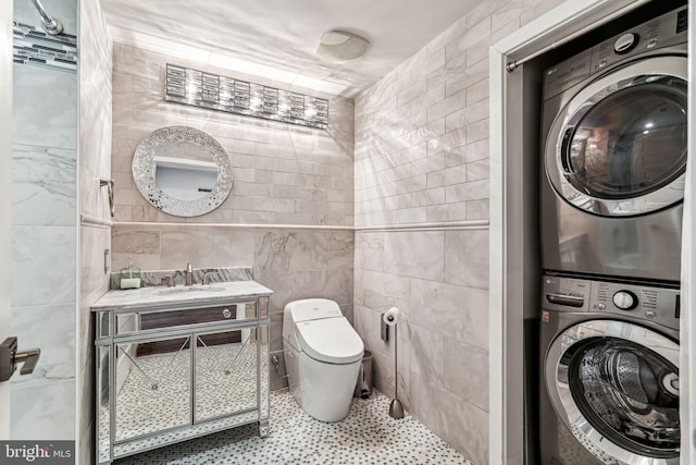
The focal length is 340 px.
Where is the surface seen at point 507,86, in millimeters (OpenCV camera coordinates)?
(753, -689, 1618)

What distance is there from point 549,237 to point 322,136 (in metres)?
1.92

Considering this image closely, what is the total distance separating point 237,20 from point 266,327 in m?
1.81

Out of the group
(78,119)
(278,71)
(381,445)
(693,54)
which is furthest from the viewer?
(278,71)

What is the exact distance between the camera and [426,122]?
2168 millimetres

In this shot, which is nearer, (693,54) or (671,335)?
(693,54)

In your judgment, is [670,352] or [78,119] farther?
[78,119]

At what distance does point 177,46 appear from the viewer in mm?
2236

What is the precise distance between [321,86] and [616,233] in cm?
227

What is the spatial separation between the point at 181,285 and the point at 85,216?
36.8 inches

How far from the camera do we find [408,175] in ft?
7.68

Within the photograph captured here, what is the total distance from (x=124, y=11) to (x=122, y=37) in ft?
1.02

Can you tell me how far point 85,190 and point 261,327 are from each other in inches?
45.8

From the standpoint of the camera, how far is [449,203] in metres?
1.99

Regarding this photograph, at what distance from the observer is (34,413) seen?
1373mm

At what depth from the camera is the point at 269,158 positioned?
8.74 feet

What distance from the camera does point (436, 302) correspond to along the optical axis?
208 centimetres

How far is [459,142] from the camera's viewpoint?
6.28ft

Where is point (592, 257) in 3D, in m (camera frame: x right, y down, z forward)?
(1.01, 0.10, 1.41)

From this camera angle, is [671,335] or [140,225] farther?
[140,225]

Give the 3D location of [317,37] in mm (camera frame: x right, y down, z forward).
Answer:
(-191, -1200, 2111)

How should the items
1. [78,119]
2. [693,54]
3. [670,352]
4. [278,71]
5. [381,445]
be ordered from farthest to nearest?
[278,71]
[381,445]
[78,119]
[670,352]
[693,54]

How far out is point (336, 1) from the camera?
179 cm
